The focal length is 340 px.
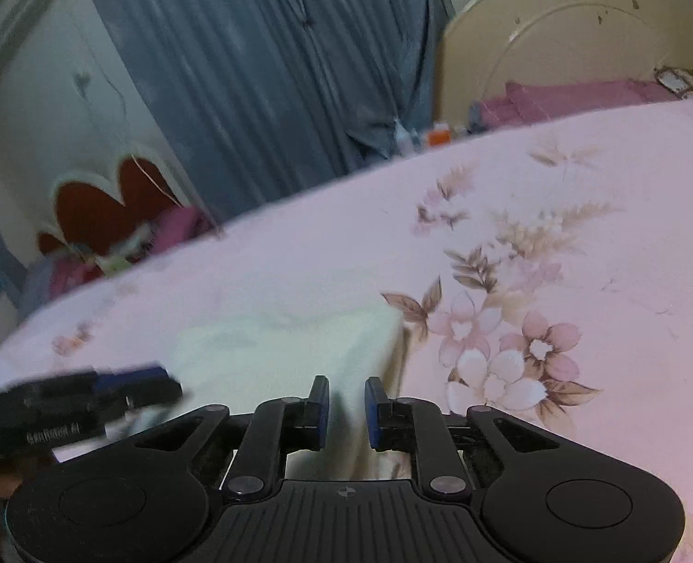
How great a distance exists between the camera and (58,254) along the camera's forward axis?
62.93 inches

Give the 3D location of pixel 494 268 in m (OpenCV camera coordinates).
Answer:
(0.110, -0.010, 0.242)

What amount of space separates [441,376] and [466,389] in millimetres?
18

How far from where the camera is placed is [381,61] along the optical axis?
1.161 metres

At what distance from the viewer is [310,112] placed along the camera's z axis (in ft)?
4.258

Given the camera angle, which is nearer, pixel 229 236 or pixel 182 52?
pixel 229 236

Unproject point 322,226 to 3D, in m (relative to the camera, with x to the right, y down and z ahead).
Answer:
(-0.026, -0.060, 0.375)

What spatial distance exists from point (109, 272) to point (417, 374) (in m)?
1.648

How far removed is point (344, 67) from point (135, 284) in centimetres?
115.4

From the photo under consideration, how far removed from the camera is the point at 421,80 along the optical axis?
3.841ft

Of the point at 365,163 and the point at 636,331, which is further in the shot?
the point at 365,163

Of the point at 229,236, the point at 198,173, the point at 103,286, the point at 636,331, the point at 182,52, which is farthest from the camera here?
the point at 198,173

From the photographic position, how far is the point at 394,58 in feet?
3.773

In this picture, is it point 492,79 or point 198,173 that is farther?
point 198,173

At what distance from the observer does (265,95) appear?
1256 millimetres

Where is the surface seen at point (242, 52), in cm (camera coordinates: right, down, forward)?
(-41.5, -92.9, 112.7)

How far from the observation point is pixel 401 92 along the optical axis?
1228mm

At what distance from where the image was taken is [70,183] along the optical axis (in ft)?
4.906

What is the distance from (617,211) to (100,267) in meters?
1.838

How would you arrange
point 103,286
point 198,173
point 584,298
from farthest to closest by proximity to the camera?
point 198,173, point 103,286, point 584,298

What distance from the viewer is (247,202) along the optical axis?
1579 mm

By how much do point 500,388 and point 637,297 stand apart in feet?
0.387

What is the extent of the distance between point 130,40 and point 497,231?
1684 mm
